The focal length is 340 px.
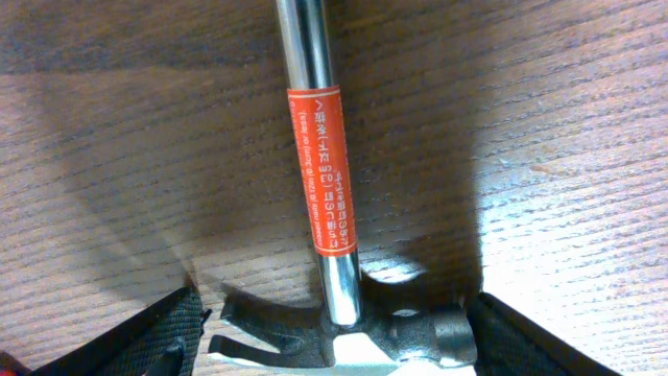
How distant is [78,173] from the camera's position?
80mm

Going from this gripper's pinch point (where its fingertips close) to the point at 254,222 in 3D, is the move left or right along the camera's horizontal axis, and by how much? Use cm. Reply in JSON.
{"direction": "left", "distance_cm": 2.0}

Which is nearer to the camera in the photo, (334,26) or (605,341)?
(334,26)

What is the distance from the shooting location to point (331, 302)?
0.269ft

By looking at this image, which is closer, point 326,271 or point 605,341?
point 326,271

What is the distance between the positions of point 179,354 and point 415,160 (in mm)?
75

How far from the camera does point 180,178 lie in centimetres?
8.1

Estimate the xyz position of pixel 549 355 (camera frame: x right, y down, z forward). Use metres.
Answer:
(0.038, 0.030, 0.061)

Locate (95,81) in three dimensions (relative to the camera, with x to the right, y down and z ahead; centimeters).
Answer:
(-5.1, -2.3, 7.2)

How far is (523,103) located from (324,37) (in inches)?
1.79

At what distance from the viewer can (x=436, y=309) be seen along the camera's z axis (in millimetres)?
90

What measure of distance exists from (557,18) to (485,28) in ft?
0.046

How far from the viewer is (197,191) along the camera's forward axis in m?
0.082

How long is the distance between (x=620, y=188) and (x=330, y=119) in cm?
7.3

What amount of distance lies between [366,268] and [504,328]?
35mm

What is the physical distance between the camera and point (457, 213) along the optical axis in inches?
3.33

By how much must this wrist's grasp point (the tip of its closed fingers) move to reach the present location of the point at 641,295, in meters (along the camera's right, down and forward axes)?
(0.088, -0.003, 0.000)

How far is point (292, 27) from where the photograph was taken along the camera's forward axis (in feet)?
0.200

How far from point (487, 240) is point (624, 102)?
4.3 cm

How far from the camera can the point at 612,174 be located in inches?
3.16

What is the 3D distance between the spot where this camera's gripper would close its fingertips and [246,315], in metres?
0.025

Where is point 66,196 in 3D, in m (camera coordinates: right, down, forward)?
(-0.067, 0.002, 0.083)

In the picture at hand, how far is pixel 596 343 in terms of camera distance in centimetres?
10.4
